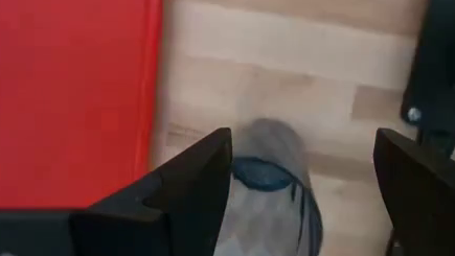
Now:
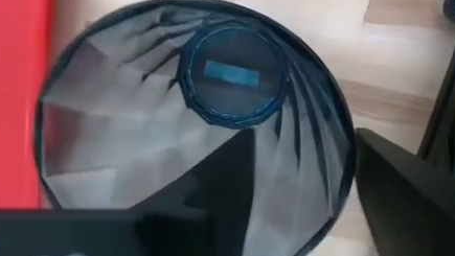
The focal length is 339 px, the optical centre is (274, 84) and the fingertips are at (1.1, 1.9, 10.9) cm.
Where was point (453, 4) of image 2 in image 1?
[405, 113]
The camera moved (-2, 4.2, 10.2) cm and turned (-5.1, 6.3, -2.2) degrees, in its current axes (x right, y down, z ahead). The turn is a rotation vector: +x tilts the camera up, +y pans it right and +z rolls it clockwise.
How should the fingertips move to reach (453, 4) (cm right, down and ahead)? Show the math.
Same point in image 1: (405, 113)
Lens distortion: small
Corrected for the turn = (405, 113) rotated by (5.1, -6.3, 2.2) degrees = (363, 86)
Disparity in x = 363 - 453 = -90 px
Pixels from centre = 363 - 274 = 89 px
Depth = (focal length * move right - pixels from centre * move ahead) / disparity = (339 * (-2) - 89 * 10.2) / (-90) = (-678 - 907.8) / (-90) = -1585.8 / (-90) = 17.6 cm
Right of the camera = (x - centre x) * depth / focal length = (453 - 274) * 17.6 / 339 = 9.3 cm
Down from the camera = (y - centre y) * depth / focal length = (4 - 84) * 17.6 / 339 = -4.2 cm
Offset = (right, down, depth) - fingertips = (9.3, -4.2, 17.6) - (1.1, 1.9, 10.9) = (8.2, -6.1, 6.7) cm
Would the fingertips close on that exact spot? no
